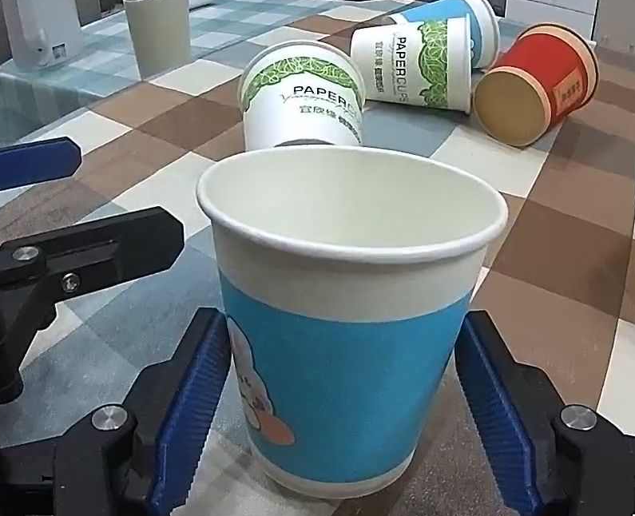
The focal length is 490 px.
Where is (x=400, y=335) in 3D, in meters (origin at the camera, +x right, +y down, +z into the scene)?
(0.016, 0.016, 0.097)

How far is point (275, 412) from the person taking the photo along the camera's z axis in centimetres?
11.8

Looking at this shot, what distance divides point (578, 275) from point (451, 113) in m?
0.186

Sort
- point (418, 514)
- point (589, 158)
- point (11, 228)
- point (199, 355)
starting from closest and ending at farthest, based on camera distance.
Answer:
1. point (199, 355)
2. point (418, 514)
3. point (11, 228)
4. point (589, 158)

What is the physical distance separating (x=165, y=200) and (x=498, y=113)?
0.230 meters

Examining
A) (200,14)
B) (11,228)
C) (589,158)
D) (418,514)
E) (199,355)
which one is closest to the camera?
(199,355)

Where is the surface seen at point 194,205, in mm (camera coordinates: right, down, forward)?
(-72, -30, 279)

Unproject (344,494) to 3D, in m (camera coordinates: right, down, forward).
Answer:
(0.007, 0.072, 0.137)

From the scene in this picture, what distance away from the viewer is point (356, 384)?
10.4 centimetres

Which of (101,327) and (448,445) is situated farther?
(101,327)

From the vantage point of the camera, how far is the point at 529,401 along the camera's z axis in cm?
8.5

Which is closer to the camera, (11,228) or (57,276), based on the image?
(57,276)

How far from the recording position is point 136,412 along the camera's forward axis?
82mm

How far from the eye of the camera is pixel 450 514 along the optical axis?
14.5 cm

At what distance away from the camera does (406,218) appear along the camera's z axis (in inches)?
5.51

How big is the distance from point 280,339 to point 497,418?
47 millimetres

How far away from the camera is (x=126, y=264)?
0.143 metres

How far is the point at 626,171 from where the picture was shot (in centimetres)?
29.6

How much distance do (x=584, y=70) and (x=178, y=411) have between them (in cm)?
35.6

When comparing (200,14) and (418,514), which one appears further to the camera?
(200,14)

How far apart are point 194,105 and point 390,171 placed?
0.289 meters

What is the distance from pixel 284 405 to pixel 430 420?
0.270 feet

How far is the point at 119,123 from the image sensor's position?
36.4cm
